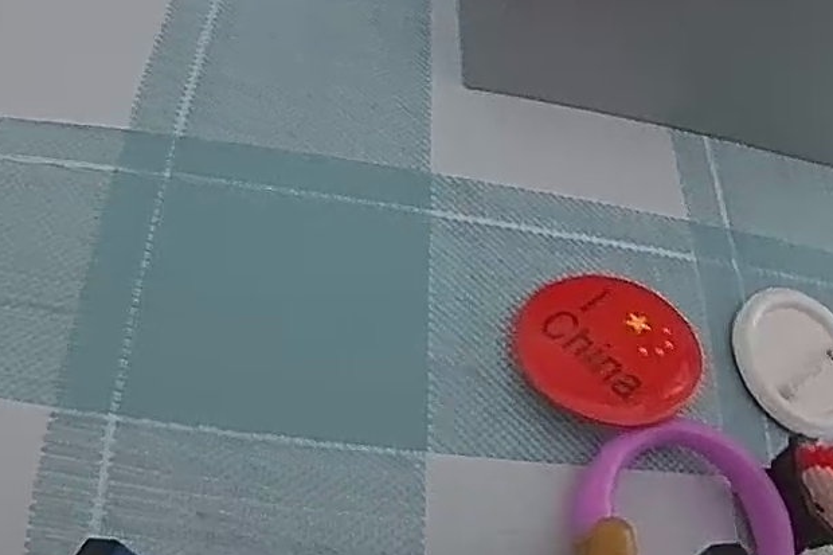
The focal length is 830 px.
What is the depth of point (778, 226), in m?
0.22
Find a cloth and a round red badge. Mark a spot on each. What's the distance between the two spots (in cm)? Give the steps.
Cloth: at (176, 246), depth ≈ 17.4 cm
Round red badge: at (601, 343), depth ≈ 17.6 cm
Gap across the image ≈ 9.4 cm
Depth gap = 17.6 - 17.4 = 0.2 cm
Distance = sqrt(gap across the image^2 + depth gap^2) = sqrt(9.4^2 + 0.2^2) = 9.4 cm
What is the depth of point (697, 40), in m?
0.20
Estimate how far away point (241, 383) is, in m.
0.16
